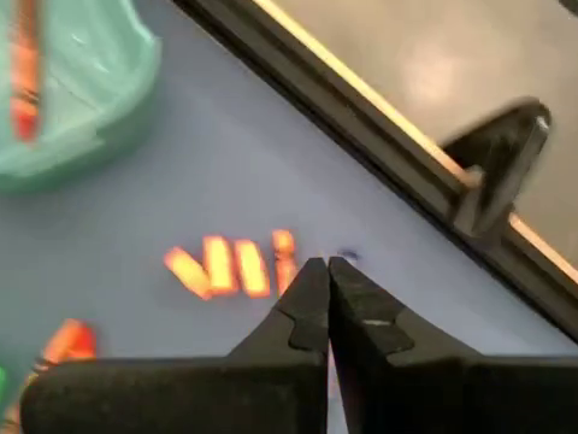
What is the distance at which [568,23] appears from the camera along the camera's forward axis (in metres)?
1.005

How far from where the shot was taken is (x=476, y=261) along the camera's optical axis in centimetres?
20.0

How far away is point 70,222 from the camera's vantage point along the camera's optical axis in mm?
175

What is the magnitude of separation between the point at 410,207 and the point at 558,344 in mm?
104

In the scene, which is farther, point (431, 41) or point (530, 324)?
point (431, 41)

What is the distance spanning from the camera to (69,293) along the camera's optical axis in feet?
0.564

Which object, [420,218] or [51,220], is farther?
[420,218]

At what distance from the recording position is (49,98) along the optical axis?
17.6 cm

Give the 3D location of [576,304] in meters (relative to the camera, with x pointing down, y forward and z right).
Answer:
(0.043, 0.195, 0.143)

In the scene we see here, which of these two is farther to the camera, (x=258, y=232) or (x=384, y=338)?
(x=258, y=232)

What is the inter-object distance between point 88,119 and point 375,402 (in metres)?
0.116

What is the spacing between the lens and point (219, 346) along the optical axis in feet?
0.587

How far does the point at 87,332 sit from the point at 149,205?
0.203 feet

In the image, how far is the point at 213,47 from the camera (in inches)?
7.62

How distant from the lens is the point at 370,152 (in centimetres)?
18.7

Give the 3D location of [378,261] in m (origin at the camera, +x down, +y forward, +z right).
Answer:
(0.022, 0.195, 0.044)

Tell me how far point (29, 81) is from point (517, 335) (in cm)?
26.5

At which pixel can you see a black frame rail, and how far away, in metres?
(385, 133), 0.188 metres
